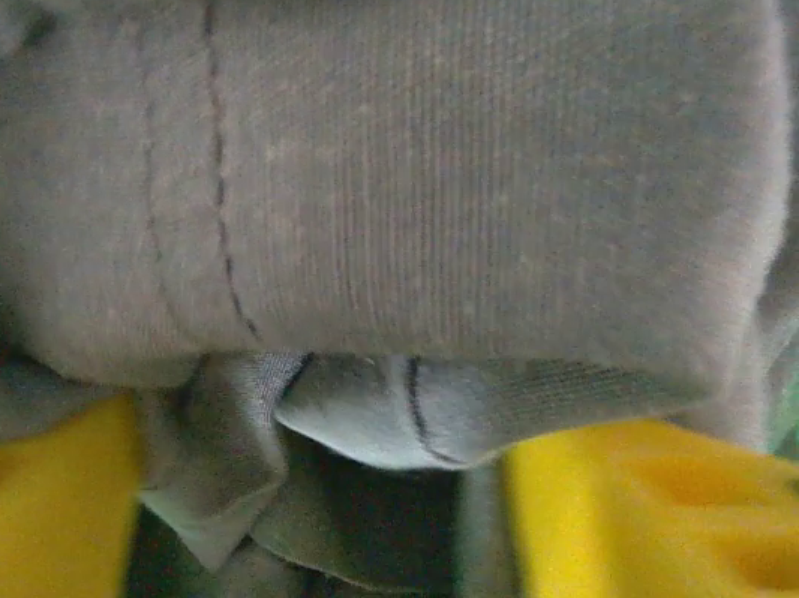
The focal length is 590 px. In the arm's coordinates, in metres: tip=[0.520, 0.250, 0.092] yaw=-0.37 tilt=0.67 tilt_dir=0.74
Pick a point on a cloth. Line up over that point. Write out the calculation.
Cloth: at (395, 177)
Going straight down, the gripper lands at: (323, 418)
Error right in the image ≈ -0.004 m
Error up in the image ≈ 0.033 m
Image right, in the arm's axes = (cos(yaw), sin(yaw)) = (cos(-0.37), sin(-0.37)) = (0.932, -0.362)
Image up, in the arm's axes = (-sin(yaw), cos(yaw)) = (0.362, 0.932)
Move = error right × image right + error up × image up = -0.004 × (0.932, -0.362) + 0.033 × (0.362, 0.932) = (0.008, 0.032) m
Target = tip + move = (0.520, 0.250) + (0.008, 0.032) = (0.528, 0.282) m
Length of the move = √(0.008² + 0.032²) = 0.033 m
Lined up to begin with (within 0.02 m)? 0.033 ≥ 0.02, so no
